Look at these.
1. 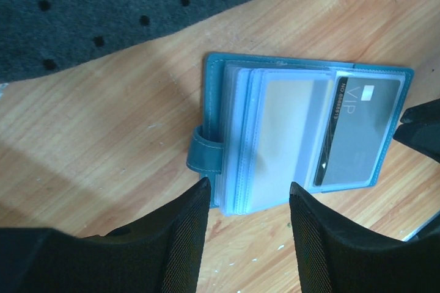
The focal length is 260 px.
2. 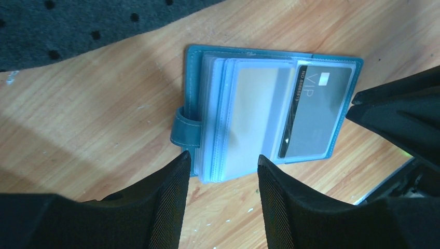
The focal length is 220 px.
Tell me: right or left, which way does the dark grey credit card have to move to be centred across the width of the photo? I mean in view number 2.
left
